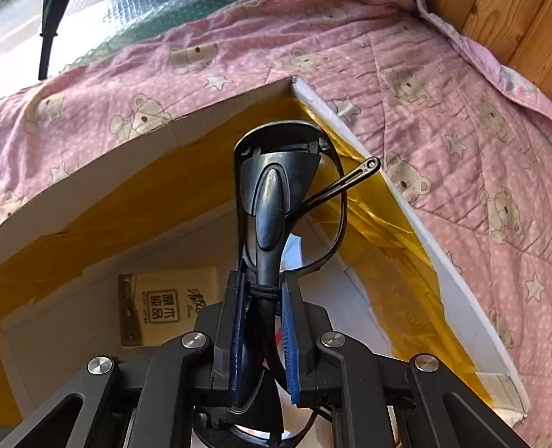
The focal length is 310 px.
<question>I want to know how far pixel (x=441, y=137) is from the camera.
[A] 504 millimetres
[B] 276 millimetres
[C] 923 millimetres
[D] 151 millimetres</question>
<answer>[B]</answer>
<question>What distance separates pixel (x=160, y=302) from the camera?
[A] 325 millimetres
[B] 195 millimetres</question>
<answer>[B]</answer>
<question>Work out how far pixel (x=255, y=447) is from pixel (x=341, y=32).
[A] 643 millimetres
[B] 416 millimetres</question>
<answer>[B]</answer>
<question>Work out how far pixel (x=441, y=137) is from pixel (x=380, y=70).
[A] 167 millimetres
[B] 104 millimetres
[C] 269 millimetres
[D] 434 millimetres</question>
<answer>[B]</answer>
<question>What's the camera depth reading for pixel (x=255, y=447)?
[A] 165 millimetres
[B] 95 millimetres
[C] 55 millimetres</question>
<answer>[B]</answer>
